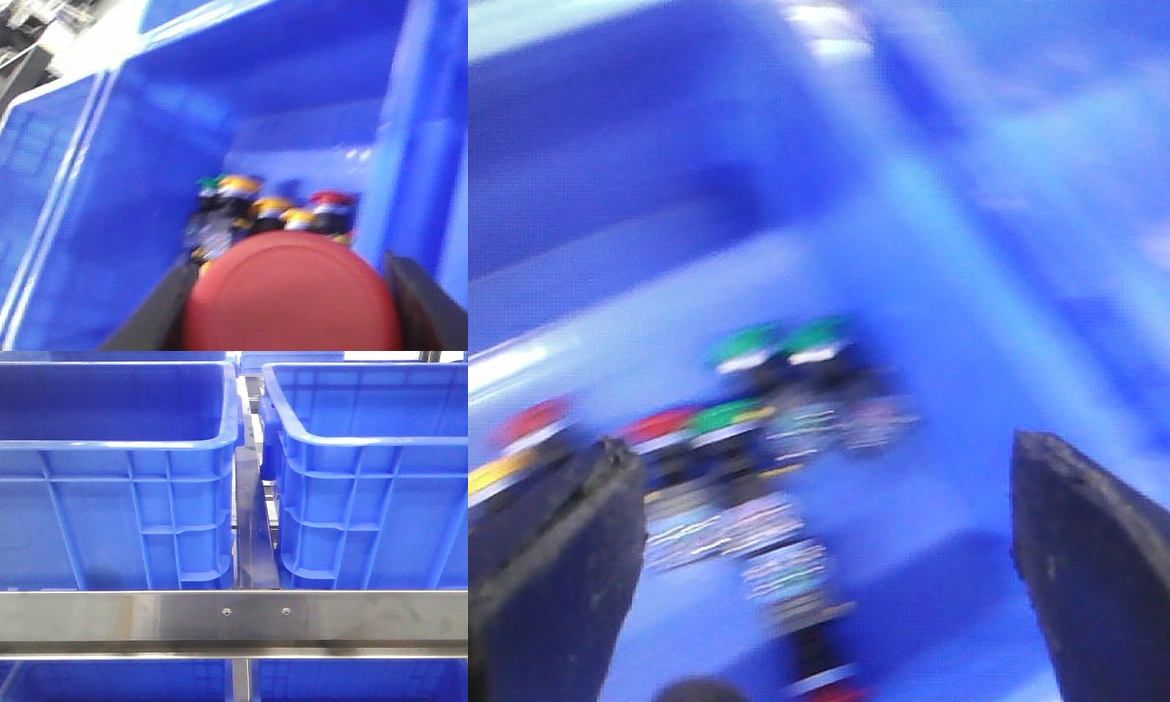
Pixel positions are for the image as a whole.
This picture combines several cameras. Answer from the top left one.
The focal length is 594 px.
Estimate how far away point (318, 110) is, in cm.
60.2
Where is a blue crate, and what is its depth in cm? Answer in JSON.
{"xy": [259, 120], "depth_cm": 67.9}
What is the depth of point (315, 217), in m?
0.502
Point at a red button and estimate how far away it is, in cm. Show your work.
Location: (294, 336)
Endpoints: (183, 338), (400, 338)
Apparent span = 400 - 183 = 217 px
True span ~ 3.6 cm
Distance from the camera = focal length * true span / apparent span = 594 * 3.6 / 217 = 9.9 cm
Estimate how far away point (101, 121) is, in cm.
61.5
